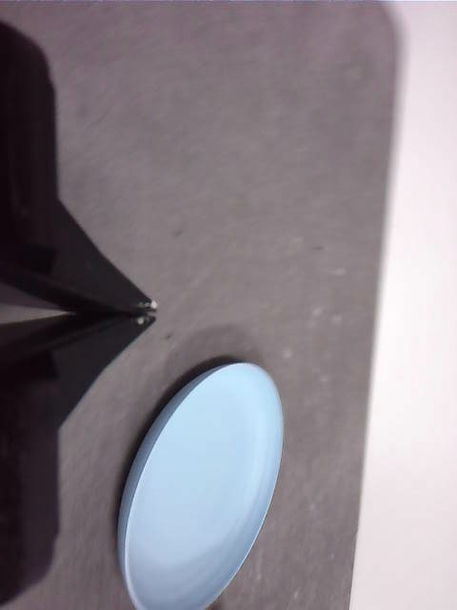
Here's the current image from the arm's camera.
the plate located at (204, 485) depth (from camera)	36.7 centimetres
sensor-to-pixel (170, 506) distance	33.4 centimetres
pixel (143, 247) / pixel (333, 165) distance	30.7 centimetres
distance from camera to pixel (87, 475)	26.9 centimetres
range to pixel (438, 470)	71.3 centimetres
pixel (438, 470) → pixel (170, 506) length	55.4 centimetres
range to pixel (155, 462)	31.4 centimetres
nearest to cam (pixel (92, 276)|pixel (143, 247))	pixel (92, 276)
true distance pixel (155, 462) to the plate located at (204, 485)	7.2 centimetres
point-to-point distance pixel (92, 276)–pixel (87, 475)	21.5 centimetres
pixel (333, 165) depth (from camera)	49.6 centimetres
